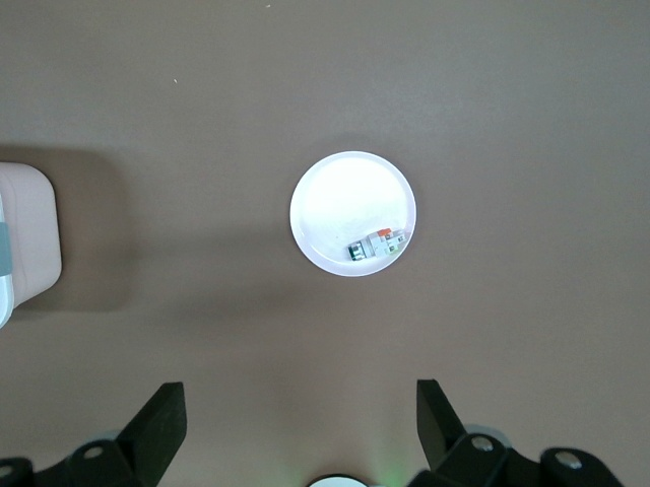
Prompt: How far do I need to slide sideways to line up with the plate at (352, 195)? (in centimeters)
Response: Should be 5 centimeters to the right.

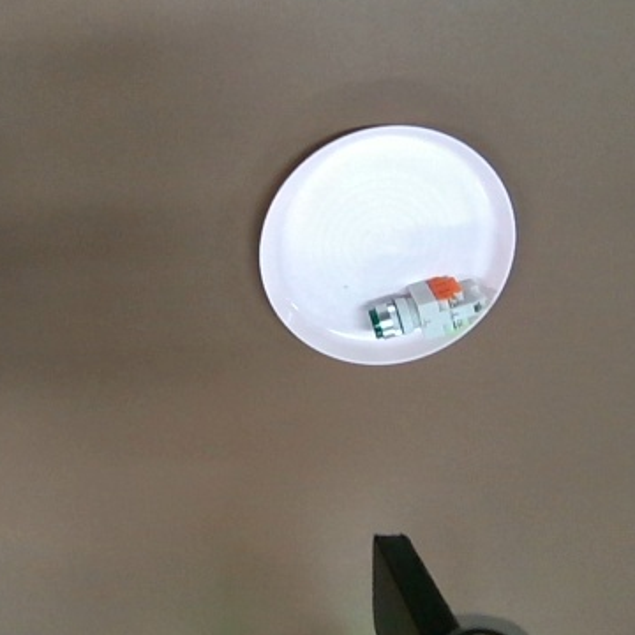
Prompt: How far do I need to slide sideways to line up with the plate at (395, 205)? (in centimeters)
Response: Should be 14 centimeters to the right.

